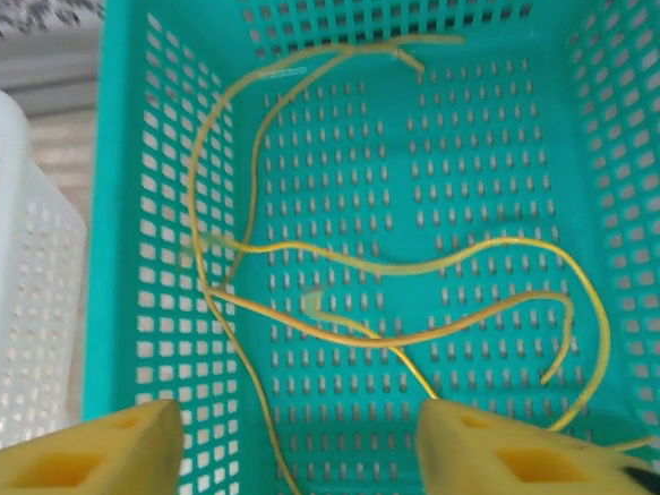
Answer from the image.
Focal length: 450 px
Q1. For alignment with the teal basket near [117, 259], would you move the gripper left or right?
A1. left

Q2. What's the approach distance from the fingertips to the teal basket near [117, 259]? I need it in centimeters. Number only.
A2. 9.1

